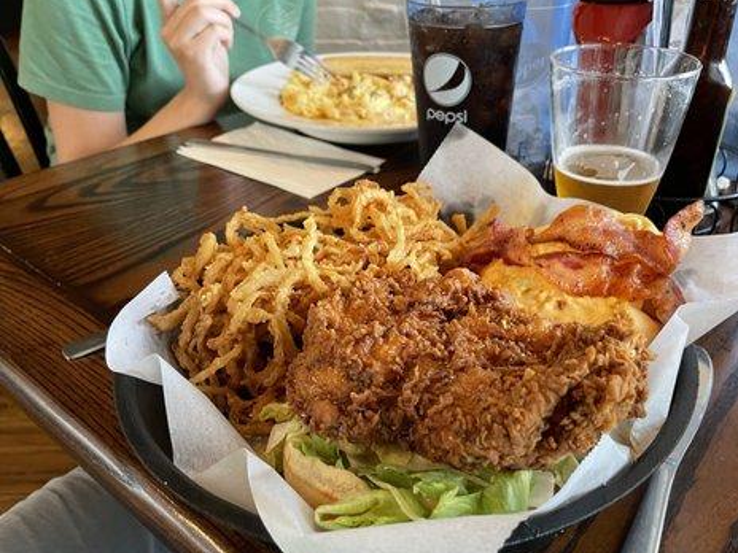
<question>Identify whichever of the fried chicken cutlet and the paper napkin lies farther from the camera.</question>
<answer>The paper napkin</answer>
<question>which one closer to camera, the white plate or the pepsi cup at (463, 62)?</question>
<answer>The pepsi cup</answer>
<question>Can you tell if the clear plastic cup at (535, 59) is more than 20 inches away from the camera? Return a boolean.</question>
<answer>True</answer>
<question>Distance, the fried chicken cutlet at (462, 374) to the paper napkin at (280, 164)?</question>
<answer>15.1 inches</answer>
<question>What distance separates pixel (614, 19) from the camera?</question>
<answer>29.7 inches</answer>
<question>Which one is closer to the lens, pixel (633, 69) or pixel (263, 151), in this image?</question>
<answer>Pixel (633, 69)</answer>
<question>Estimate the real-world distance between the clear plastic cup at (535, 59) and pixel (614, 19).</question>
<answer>3.9 inches</answer>
